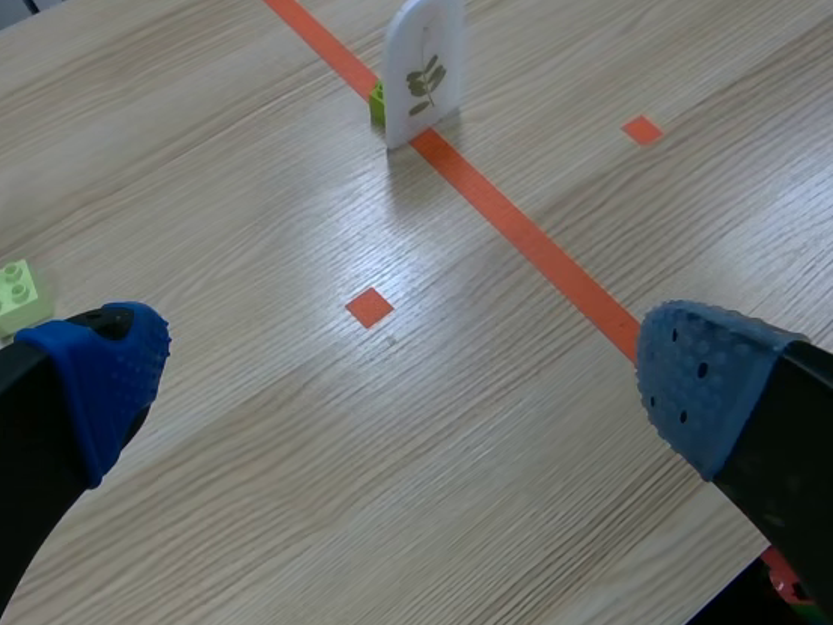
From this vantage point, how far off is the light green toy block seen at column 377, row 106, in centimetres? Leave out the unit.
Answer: 38.7
